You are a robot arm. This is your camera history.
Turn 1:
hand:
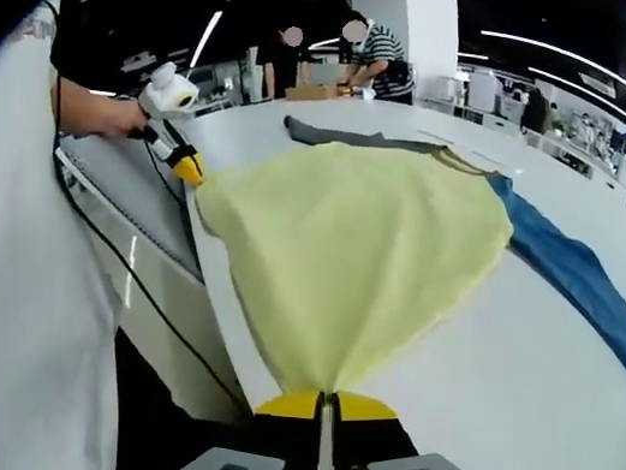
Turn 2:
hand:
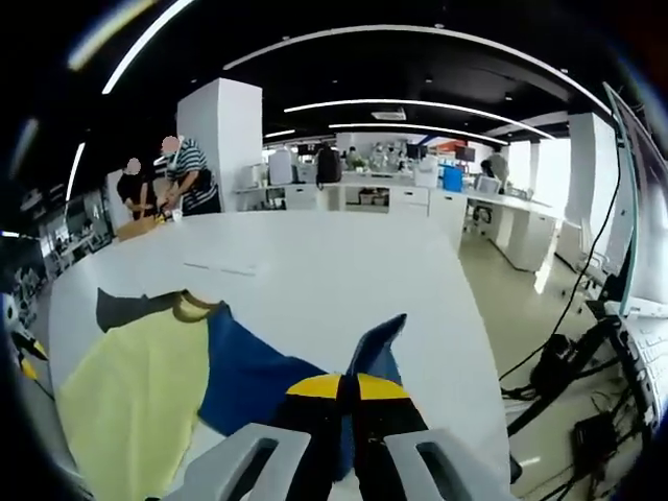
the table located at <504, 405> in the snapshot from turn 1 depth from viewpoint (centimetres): 8.6
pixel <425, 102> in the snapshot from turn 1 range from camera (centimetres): 244.2
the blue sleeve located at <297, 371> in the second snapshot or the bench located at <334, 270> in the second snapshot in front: blue sleeve
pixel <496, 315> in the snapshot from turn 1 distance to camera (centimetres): 13.7
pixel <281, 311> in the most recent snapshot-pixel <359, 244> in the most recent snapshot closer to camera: pixel <281, 311> in the most recent snapshot
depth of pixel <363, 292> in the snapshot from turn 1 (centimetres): 16.1
